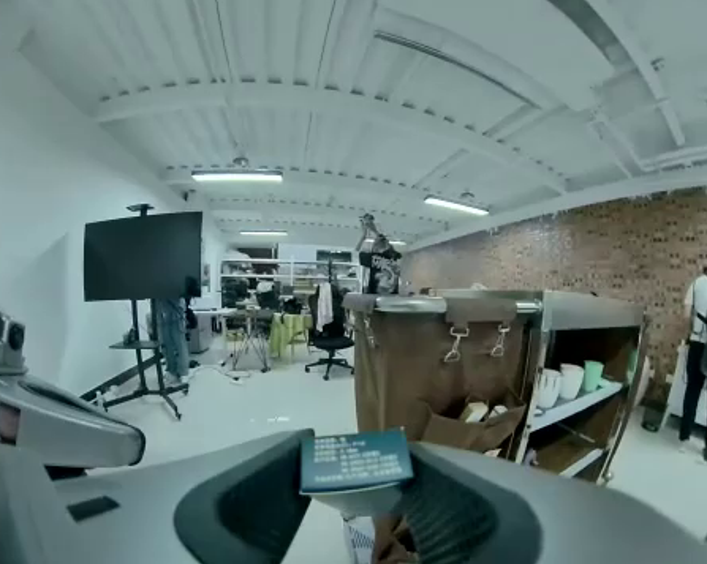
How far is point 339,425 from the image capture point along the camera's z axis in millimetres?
1632

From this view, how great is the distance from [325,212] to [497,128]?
3.248 m

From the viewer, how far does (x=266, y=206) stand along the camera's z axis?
445.0 cm

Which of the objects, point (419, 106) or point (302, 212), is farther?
point (302, 212)

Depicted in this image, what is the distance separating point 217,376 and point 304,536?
7.689 ft

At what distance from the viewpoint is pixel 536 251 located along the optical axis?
3.093 meters

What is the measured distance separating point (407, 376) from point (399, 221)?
5.047 m

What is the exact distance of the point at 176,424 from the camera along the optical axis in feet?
4.721

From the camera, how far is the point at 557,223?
2800 mm

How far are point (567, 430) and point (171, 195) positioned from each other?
5374mm

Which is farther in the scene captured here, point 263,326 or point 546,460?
point 263,326

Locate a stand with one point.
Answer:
(136, 324)

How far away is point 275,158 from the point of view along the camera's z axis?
325.1 cm

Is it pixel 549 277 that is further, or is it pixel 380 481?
pixel 549 277

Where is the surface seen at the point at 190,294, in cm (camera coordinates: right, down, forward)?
(-133.0, 6.6, 174.2)

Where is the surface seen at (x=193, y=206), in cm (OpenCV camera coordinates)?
(-299.7, -151.9, 404.8)

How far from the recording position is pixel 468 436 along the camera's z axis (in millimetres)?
327

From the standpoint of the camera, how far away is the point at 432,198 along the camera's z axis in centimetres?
336.5
